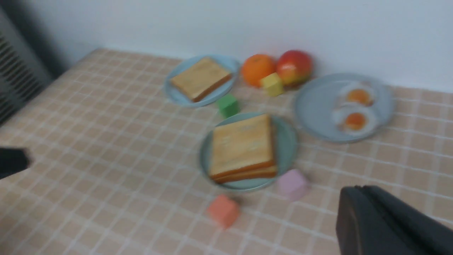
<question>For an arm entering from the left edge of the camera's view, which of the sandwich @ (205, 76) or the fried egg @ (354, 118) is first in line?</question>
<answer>The sandwich.</answer>
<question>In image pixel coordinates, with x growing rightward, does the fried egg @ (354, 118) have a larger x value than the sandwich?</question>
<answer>Yes.</answer>
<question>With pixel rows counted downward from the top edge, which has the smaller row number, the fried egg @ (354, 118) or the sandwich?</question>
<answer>The sandwich.</answer>
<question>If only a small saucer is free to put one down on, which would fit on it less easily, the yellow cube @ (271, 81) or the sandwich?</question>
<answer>The sandwich.</answer>
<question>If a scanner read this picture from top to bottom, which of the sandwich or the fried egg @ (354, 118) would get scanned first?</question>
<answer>The sandwich.</answer>
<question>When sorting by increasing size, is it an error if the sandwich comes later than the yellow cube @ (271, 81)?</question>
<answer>No.</answer>
